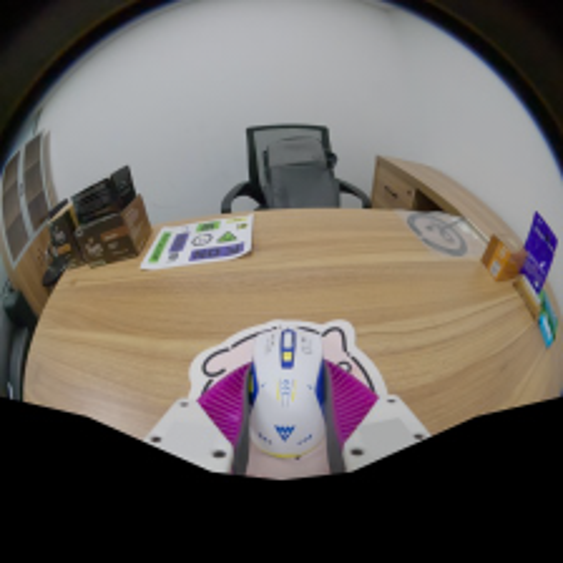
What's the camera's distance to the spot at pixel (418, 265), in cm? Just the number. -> 31.2
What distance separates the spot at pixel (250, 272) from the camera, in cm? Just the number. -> 30.9
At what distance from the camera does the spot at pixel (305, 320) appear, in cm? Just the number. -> 24.7
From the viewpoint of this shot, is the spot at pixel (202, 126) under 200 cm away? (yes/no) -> yes
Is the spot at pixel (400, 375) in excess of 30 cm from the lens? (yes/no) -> no
